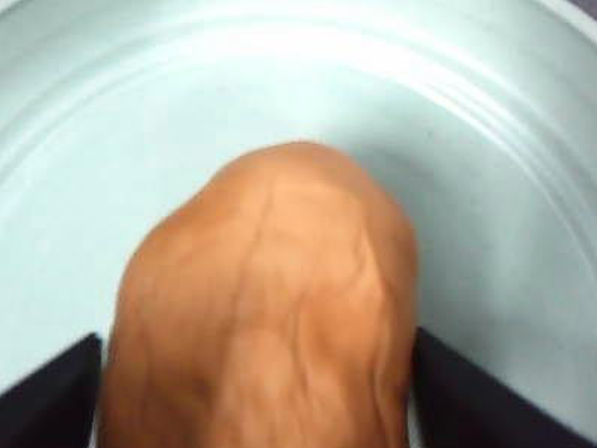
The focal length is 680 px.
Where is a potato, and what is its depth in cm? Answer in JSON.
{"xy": [251, 438], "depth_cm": 9.0}
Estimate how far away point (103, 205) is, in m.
0.17
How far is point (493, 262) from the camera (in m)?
0.15
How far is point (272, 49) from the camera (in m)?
0.16
